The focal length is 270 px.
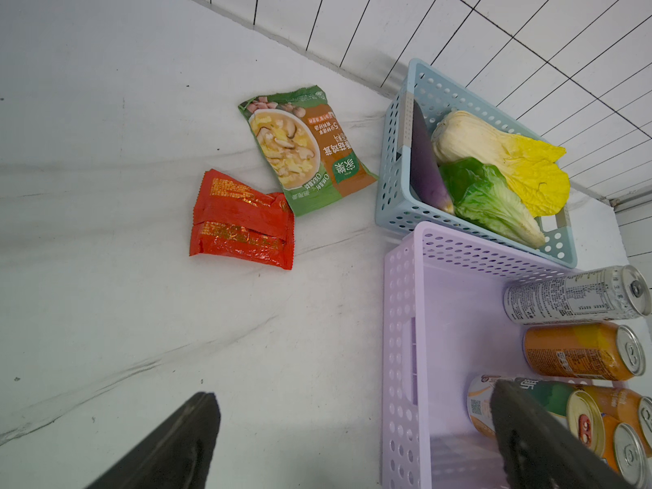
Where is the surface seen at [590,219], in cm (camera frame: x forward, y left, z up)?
(58.8, -58.8, 5.3)

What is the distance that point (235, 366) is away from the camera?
25.2 centimetres

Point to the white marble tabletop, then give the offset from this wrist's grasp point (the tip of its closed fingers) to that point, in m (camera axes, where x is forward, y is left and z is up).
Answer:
(104,296), offset (0.135, 0.184, 0.011)

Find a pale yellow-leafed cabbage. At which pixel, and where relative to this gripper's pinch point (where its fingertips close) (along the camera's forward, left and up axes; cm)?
[497,152], offset (28.2, -23.7, 17.2)

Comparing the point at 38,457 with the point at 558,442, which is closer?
the point at 558,442

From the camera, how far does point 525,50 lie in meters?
0.388

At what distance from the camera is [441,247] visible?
1.052 feet

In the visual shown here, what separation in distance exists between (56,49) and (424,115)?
0.432 meters

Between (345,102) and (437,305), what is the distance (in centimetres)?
29.7

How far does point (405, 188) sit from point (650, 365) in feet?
2.363

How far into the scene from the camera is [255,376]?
25.6 centimetres

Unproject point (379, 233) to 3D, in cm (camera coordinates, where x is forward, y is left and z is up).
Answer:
(35.6, -7.0, 1.4)

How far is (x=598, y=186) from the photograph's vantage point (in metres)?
0.638

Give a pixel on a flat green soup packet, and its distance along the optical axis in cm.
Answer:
(302,148), 33.6 cm

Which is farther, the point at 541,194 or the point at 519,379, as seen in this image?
the point at 541,194

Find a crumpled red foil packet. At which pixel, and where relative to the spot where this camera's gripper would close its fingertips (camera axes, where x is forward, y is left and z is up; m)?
[239,220], offset (0.168, 0.085, 0.072)

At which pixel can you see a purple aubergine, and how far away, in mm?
(426, 169), 342 mm

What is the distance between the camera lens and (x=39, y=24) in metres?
0.270

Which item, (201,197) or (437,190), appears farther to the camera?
(437,190)

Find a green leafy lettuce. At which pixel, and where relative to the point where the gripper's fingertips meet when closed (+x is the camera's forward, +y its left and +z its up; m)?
[485, 199], offset (0.229, -0.188, 0.102)

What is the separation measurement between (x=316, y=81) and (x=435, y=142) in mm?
189

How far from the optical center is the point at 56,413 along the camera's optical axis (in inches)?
7.92

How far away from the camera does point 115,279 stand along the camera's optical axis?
23.6 cm
